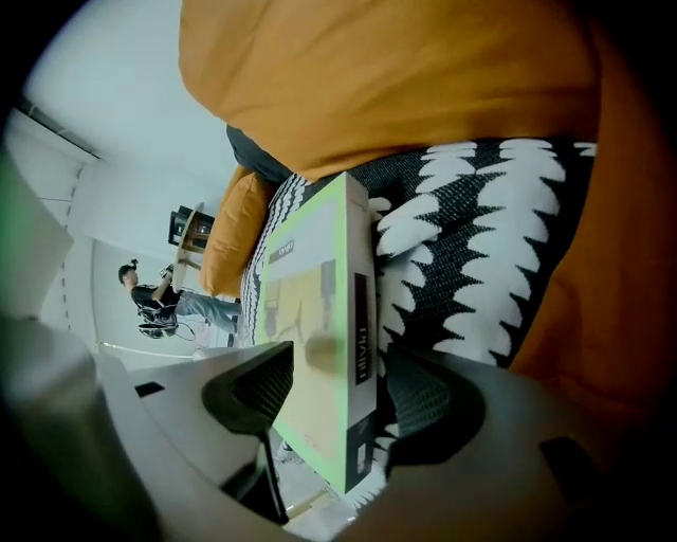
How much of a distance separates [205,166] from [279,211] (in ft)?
4.396

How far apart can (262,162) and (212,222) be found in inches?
52.51

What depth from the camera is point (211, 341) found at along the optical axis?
6.545 feet

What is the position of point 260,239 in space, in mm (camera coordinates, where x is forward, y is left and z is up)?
(443, 234, 82)

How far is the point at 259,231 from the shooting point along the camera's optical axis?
45.2 centimetres

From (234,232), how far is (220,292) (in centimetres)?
19.6

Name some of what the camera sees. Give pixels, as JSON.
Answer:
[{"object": "book", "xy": [317, 318]}]

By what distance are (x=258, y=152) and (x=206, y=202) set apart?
197.7cm

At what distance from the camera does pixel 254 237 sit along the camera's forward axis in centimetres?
44.3

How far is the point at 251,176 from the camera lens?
356 millimetres

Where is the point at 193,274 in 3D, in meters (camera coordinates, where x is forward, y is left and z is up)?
(1.828, 2.117, -0.106)

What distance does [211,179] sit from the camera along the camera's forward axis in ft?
4.128

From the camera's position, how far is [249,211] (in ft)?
1.284

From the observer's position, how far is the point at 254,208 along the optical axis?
39.8cm

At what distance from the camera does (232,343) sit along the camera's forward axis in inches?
85.10
